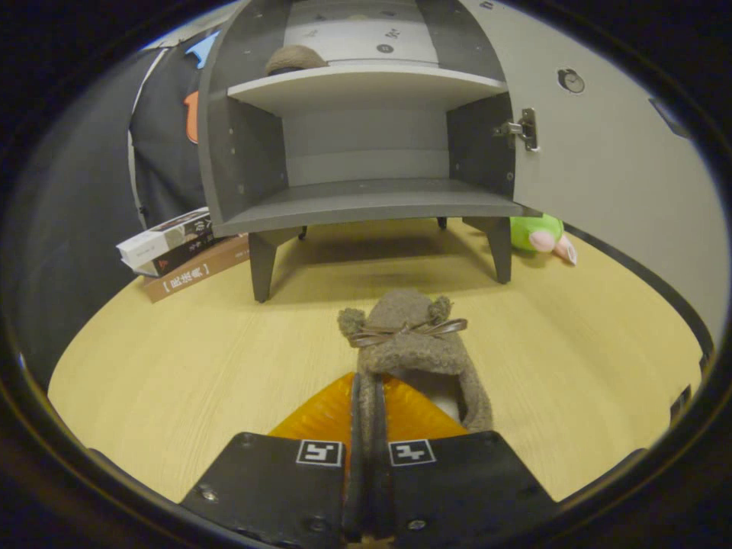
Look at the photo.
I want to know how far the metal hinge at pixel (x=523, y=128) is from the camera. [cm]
~17.3 centimeters

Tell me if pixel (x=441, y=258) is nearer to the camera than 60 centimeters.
yes

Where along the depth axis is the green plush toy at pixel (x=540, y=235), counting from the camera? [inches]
~12.4 inches

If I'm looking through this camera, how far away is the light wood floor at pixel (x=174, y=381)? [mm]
~182 millimeters

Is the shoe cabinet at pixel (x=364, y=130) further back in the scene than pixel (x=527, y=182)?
yes

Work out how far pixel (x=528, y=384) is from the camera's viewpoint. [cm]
~16.0 centimeters

